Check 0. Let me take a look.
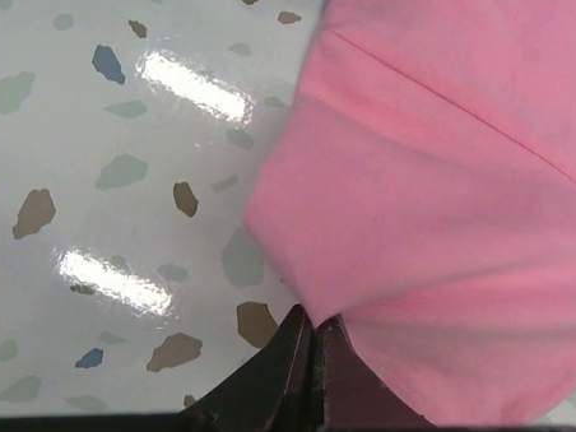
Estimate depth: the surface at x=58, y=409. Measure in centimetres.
20 cm
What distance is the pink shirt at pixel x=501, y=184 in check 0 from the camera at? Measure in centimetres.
21 cm
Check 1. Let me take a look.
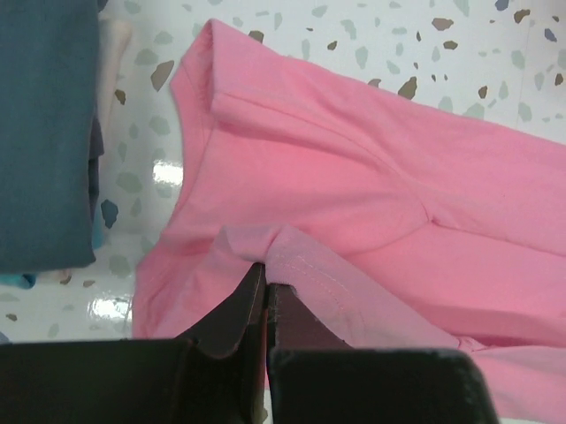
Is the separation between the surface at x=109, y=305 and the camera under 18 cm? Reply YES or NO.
NO
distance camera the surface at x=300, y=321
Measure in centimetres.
9 cm
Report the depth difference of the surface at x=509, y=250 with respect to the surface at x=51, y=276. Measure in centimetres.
5 cm
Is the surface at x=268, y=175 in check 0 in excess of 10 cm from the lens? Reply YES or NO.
YES
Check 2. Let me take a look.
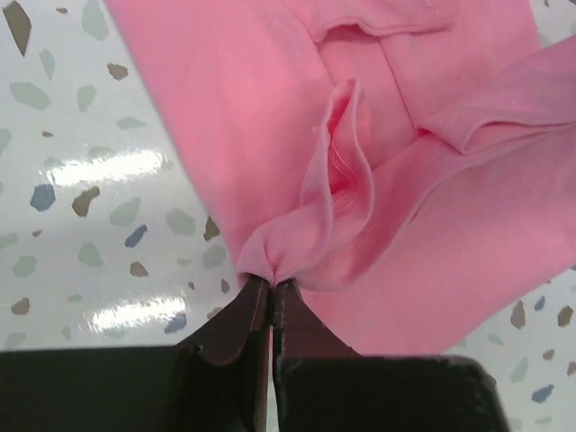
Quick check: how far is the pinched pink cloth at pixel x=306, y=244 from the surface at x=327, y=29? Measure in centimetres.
14 cm
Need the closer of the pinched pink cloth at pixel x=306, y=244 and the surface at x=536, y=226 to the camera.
The pinched pink cloth at pixel x=306, y=244
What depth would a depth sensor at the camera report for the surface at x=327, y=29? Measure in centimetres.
20 cm
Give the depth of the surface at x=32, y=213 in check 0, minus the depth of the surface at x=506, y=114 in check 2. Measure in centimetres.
5 cm
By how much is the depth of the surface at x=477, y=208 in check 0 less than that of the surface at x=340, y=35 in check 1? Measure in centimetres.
9 cm
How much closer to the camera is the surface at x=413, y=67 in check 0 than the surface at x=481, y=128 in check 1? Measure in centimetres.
10 cm
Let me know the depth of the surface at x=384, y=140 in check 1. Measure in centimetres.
28 cm
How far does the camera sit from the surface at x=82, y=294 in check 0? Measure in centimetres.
20 cm
